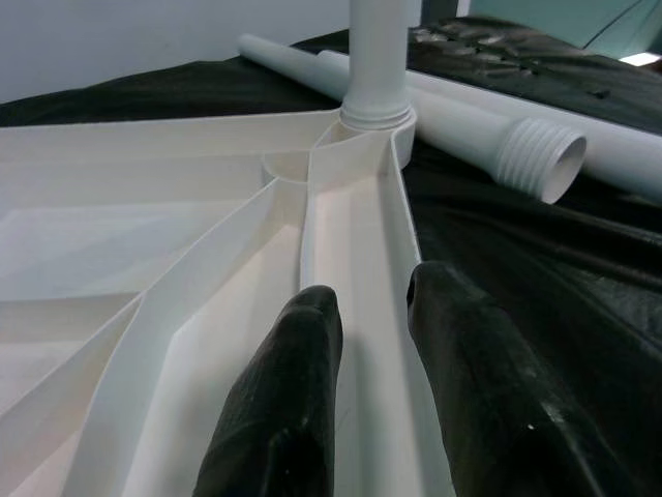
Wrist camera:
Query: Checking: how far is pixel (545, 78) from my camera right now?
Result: 40.5 cm
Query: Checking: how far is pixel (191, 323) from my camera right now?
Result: 17.1 cm
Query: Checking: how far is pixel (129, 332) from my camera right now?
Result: 13.6 cm
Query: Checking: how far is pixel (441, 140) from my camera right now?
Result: 28.8 cm
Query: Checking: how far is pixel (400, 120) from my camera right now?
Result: 27.1 cm
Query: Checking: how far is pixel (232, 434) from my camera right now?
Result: 5.8 cm
